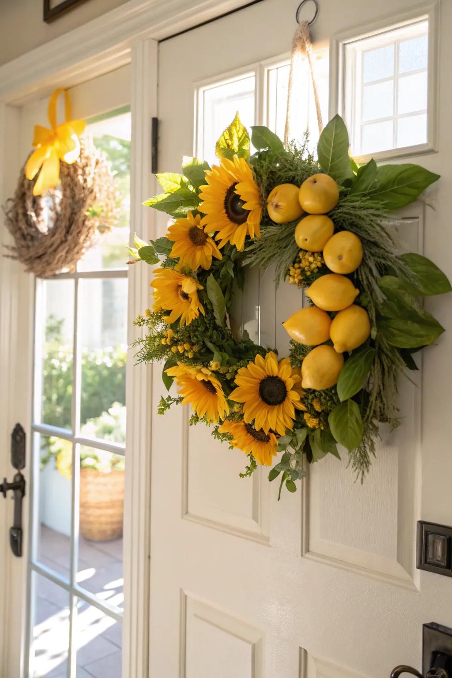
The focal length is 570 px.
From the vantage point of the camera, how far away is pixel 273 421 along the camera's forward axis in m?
0.90

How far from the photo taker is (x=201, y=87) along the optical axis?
46.8 inches

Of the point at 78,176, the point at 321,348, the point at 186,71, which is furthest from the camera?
the point at 78,176

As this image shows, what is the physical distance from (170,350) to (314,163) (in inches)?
15.4

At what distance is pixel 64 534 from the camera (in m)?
1.63

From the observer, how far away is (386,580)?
93 cm

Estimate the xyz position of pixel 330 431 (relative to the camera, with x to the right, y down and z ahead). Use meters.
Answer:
(0.16, 0.14, 0.89)

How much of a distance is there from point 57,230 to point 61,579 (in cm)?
97

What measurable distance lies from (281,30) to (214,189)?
37cm

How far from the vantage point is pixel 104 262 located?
300 centimetres

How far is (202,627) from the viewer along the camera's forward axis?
120 cm

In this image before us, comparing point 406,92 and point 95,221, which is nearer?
point 406,92

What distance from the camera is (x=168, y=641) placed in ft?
4.09

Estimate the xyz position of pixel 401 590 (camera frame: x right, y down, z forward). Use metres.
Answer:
(0.28, 0.40, 0.91)

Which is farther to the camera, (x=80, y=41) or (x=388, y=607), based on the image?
(x=80, y=41)

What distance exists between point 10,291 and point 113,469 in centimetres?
63

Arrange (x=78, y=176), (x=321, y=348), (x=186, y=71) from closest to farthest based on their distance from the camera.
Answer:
(x=321, y=348) → (x=186, y=71) → (x=78, y=176)

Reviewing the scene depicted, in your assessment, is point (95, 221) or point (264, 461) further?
point (95, 221)

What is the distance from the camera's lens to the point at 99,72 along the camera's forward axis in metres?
1.43

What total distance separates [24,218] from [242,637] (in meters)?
1.19

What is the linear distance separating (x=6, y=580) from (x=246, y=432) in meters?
1.22

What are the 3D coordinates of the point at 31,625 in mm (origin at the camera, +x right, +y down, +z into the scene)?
(-575, 844, 1688)

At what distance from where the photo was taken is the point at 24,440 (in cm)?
171
